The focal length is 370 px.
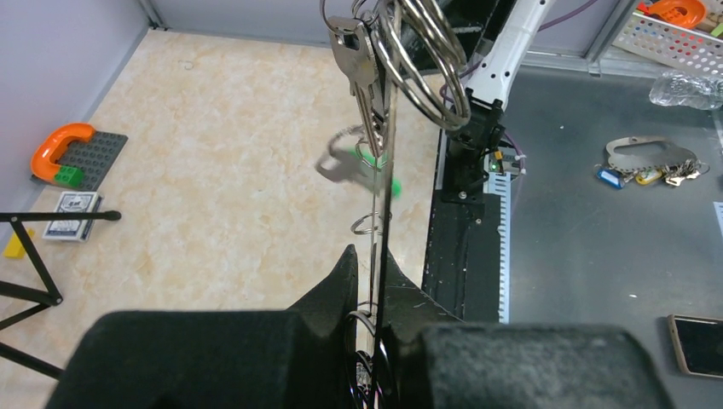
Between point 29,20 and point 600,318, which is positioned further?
point 29,20

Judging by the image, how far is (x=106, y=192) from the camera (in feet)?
2.18

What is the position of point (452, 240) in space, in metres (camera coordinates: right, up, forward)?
(0.139, -0.059, 0.605)

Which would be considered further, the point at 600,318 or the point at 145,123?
the point at 145,123

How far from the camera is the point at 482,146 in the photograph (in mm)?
555

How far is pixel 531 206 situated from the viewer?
0.63 meters

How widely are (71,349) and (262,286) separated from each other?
0.959 ft

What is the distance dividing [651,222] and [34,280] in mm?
1023

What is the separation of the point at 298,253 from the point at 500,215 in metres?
0.34

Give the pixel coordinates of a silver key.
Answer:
(362, 77)

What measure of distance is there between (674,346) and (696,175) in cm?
31.6

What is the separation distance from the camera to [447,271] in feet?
1.91

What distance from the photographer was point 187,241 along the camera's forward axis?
618mm

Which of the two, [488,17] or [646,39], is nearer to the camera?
[488,17]

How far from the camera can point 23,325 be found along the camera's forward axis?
0.56 meters

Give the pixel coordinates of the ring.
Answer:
(386, 170)

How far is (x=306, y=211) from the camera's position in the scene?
63.8cm

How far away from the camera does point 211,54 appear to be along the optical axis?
82.0 centimetres

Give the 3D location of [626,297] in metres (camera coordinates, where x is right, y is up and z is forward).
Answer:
(0.394, -0.142, 0.554)
